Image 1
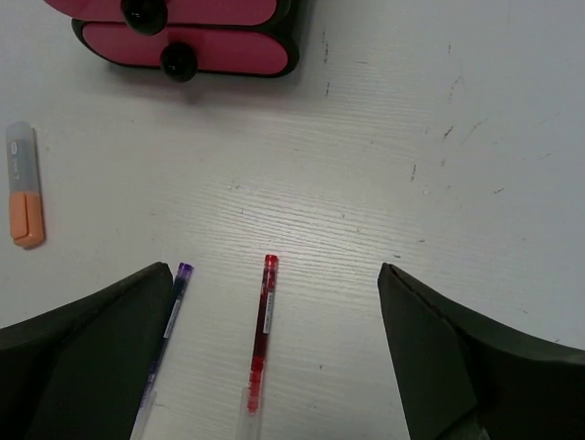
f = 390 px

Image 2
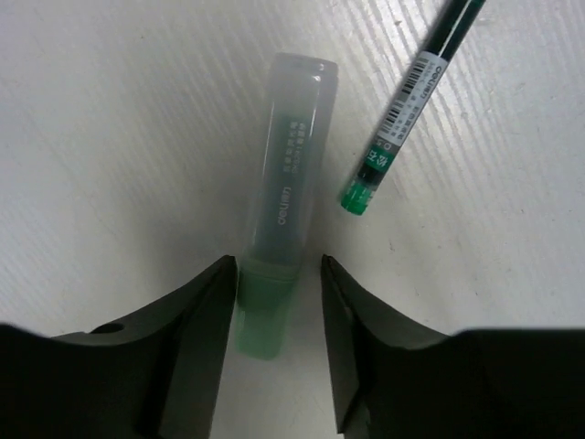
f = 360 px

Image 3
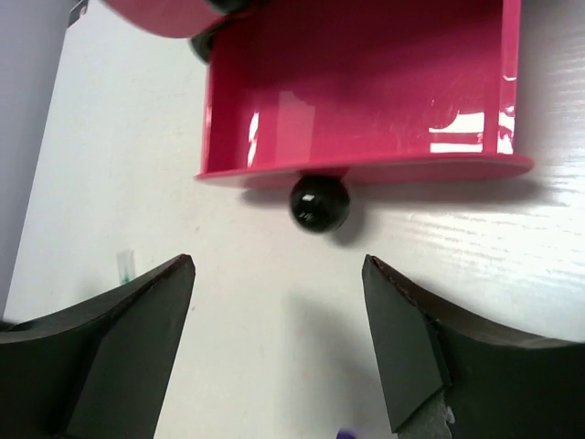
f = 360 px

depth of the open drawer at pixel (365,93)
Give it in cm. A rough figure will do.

19 centimeters

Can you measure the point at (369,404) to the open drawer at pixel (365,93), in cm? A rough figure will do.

16 centimeters

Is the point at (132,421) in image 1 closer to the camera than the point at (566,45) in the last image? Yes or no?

yes

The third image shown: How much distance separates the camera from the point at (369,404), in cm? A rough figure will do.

17 centimeters

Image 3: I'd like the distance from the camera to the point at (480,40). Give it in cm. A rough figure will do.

15 centimeters

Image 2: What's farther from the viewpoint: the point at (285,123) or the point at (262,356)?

the point at (262,356)

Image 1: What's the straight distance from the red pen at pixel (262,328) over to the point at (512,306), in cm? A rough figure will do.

18 centimeters

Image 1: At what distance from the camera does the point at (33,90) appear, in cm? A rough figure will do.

38 centimeters

